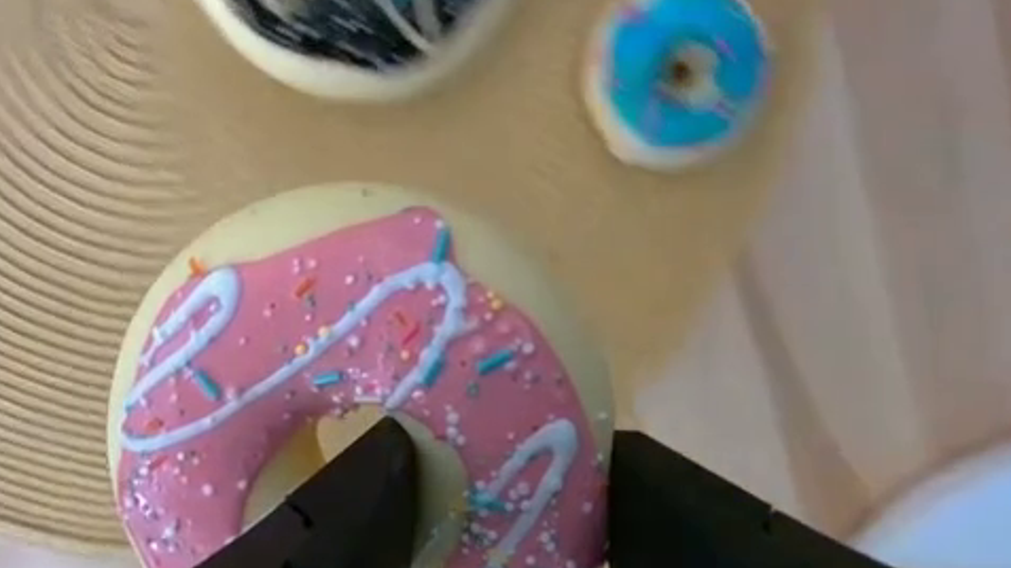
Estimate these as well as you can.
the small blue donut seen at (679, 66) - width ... 4.9 cm.
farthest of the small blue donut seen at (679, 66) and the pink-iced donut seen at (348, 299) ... The small blue donut.
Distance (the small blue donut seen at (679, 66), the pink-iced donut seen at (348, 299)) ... 13.5 cm.
